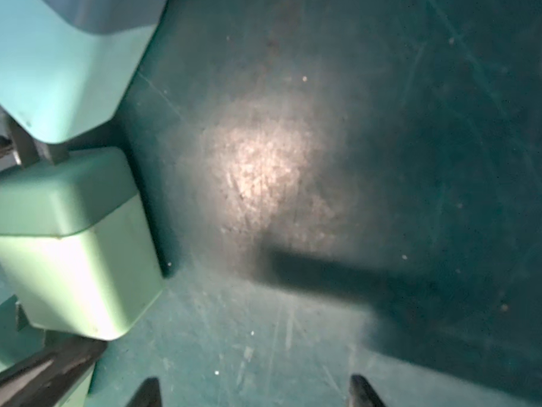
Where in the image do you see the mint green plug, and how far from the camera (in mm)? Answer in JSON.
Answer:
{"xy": [70, 244], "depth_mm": 97}

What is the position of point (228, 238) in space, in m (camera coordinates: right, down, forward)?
(-0.013, 0.009, 0.113)

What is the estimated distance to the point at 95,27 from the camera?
0.246 ft

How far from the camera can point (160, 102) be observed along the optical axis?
0.337ft

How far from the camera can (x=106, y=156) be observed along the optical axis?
0.105 meters

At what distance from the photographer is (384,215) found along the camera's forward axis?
94mm

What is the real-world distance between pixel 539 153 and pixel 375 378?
0.068m

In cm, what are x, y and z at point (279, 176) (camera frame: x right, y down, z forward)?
(0.2, -0.7, 9.9)

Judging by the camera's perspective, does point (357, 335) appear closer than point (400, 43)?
No

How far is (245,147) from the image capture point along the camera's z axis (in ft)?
0.326

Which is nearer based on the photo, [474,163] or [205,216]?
[474,163]

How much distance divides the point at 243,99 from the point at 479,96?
0.049m

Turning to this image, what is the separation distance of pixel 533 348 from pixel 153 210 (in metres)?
0.101

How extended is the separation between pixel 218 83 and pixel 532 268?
0.078 m

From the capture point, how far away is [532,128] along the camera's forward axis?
0.254ft

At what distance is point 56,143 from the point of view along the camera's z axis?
99 mm

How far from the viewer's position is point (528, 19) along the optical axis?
0.071 m

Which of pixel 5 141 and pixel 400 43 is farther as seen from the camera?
pixel 5 141
